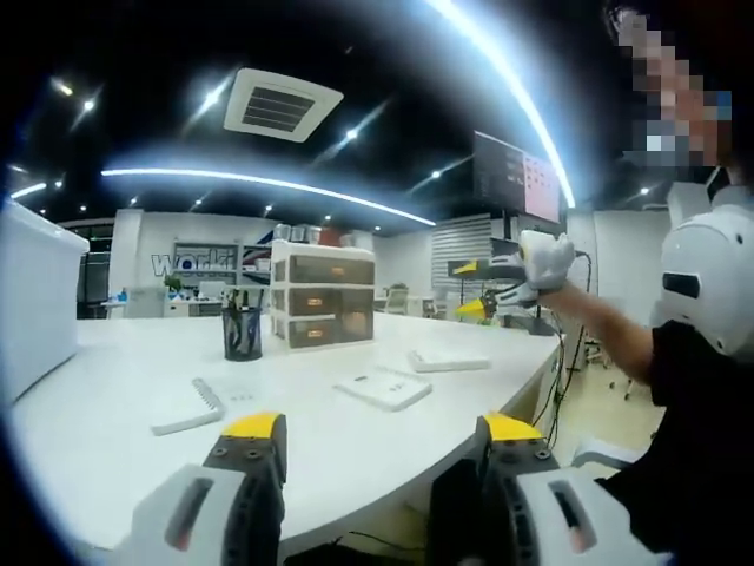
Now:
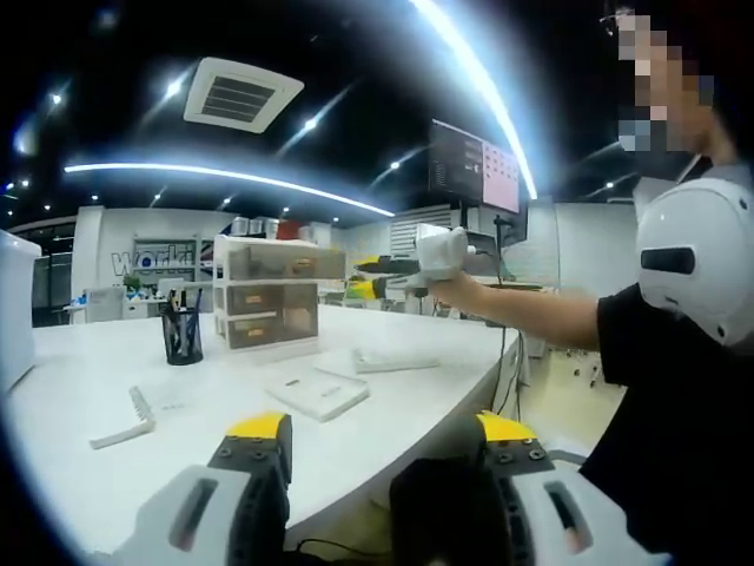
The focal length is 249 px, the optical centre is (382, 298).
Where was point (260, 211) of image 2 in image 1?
[302, 219]
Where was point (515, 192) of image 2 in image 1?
[555, 203]
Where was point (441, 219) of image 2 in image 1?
[481, 229]
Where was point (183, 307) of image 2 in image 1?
[245, 306]
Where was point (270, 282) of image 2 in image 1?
[329, 286]
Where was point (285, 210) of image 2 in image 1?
[327, 218]
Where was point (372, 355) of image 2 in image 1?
[430, 357]
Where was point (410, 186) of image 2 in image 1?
[451, 196]
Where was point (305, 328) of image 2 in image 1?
[361, 331]
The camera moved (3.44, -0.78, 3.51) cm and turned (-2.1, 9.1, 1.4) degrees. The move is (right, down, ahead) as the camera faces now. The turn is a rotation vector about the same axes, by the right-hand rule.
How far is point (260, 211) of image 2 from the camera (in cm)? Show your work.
Same point in image 1: (302, 219)
Lens distortion: too large to triangulate
Estimated depth: about 507.0 cm
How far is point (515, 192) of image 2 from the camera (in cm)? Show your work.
Same point in image 1: (555, 203)
Lens distortion: too large to triangulate
Estimated depth: about 109.3 cm
